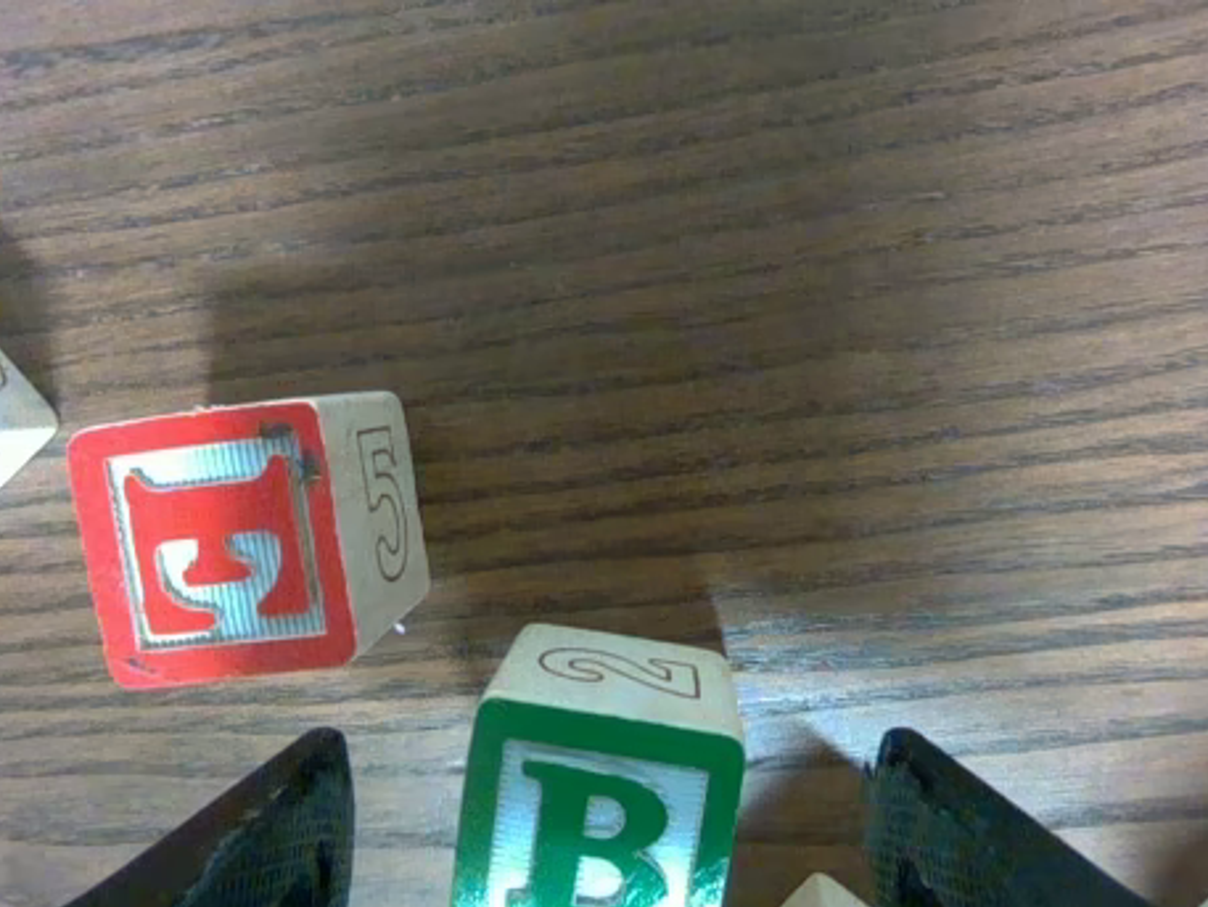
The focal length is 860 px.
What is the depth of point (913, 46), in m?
0.111
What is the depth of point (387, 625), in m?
0.103
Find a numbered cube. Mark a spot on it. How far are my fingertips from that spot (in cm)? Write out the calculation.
Where the fingertips would meet: at (593, 781), depth ≈ 9.5 cm
Numbered cube: at (604, 765), depth ≈ 9.3 cm
Forward = object depth − fingertip depth = 9.3 − 9.5 = -0.2 cm
Right of the fingertips ≈ 0.1 cm
Down from the fingertips ≈ -0.3 cm
Distance = √(forward² + right² + down²) = √((-0.2)² + 0.1² + (-0.3)²) = 0.4 cm
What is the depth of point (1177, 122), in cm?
11.0
